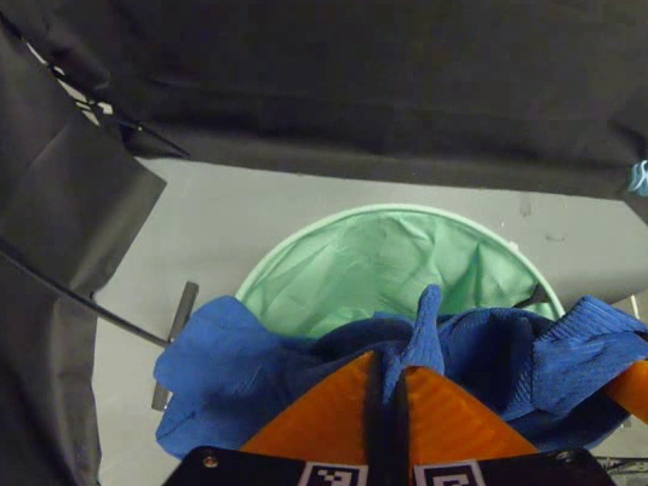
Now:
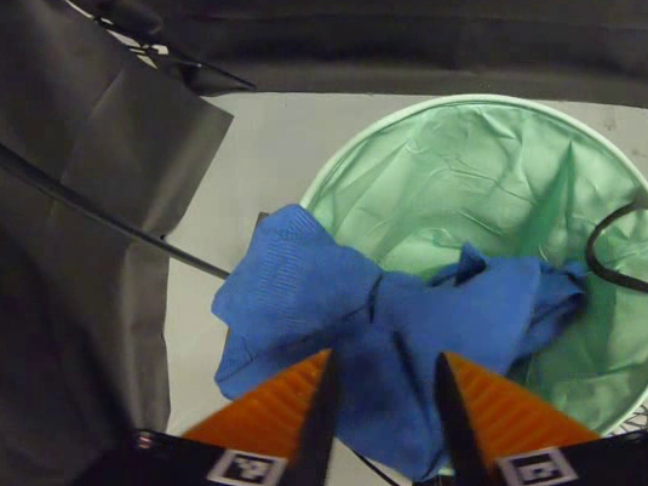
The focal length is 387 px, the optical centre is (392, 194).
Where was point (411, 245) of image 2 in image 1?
[331, 321]
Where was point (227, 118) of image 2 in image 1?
[160, 183]
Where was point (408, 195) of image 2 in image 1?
[329, 283]
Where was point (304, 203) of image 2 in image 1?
[238, 295]
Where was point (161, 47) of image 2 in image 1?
[106, 106]
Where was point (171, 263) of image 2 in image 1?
[99, 321]
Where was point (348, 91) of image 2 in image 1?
[277, 167]
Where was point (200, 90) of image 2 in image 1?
[136, 151]
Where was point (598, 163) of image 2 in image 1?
[502, 263]
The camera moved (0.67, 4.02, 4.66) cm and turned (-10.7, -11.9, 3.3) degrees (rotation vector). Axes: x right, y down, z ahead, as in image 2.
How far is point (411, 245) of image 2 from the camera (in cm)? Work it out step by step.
In image 1: (331, 321)
Lens distortion: too large to triangulate
Depth by eye ≈ 69.2 cm
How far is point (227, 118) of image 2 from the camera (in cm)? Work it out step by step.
In image 1: (160, 183)
Lens distortion: too large to triangulate
Depth by eye ≈ 88.8 cm
